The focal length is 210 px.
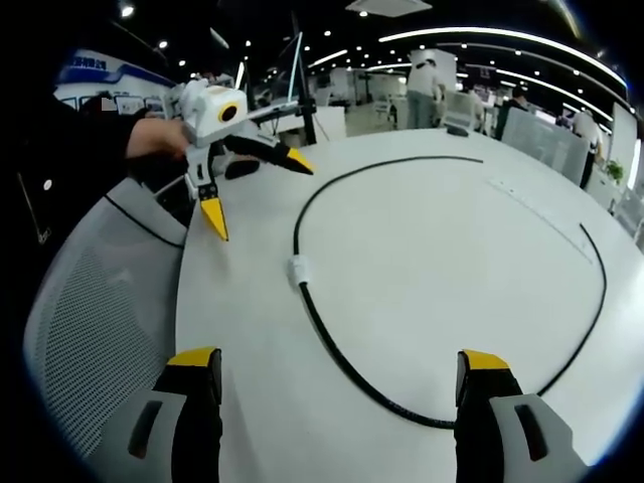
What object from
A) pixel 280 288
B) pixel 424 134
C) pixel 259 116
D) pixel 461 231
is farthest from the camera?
pixel 424 134

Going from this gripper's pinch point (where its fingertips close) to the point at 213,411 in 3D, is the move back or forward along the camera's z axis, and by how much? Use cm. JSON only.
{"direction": "back", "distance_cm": 6.8}

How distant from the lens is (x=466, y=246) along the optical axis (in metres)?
0.219

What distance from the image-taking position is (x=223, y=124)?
0.200m

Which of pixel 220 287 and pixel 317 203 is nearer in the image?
pixel 220 287

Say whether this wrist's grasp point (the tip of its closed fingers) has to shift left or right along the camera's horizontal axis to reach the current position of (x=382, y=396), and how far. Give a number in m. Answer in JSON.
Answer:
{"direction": "right", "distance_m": 0.033}

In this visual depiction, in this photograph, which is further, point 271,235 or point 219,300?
point 271,235

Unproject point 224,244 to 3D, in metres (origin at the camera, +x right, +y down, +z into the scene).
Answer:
(-0.149, -0.008, 0.278)

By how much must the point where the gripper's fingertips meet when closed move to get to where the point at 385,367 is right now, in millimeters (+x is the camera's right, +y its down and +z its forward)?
(38, 27, 12)

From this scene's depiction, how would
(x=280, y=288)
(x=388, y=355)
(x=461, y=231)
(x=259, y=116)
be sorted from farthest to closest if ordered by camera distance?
(x=259, y=116) > (x=461, y=231) > (x=280, y=288) > (x=388, y=355)

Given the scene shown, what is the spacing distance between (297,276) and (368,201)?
171mm

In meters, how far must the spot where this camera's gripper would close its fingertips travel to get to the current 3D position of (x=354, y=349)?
0.035

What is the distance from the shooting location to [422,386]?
120 millimetres

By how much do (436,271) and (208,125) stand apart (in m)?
0.297

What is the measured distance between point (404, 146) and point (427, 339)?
21.35 inches

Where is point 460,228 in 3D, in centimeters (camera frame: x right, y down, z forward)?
(17.3, -2.7, 24.3)

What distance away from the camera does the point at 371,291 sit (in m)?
0.193

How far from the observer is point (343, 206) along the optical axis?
12.17 inches

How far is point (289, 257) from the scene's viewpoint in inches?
9.52

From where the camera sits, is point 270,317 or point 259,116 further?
point 259,116

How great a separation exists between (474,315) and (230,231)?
32.7 centimetres

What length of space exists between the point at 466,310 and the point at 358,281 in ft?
0.357

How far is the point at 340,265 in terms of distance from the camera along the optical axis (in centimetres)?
22.3

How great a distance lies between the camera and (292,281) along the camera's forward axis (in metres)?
0.214

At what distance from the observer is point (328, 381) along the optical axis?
0.443 ft

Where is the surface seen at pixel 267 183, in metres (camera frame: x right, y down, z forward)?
(-0.131, -0.138, 0.420)

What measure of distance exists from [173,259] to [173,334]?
0.133 m
